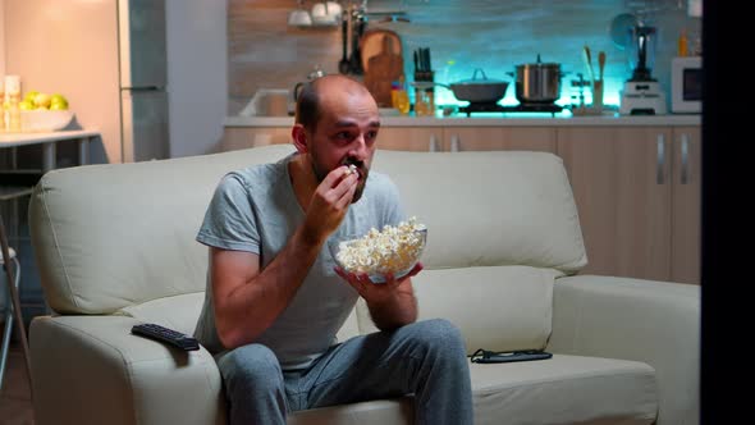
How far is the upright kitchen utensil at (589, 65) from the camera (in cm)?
543.4
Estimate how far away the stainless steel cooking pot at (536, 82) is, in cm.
535.5
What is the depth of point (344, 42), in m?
5.83
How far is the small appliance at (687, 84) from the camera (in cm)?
529.3
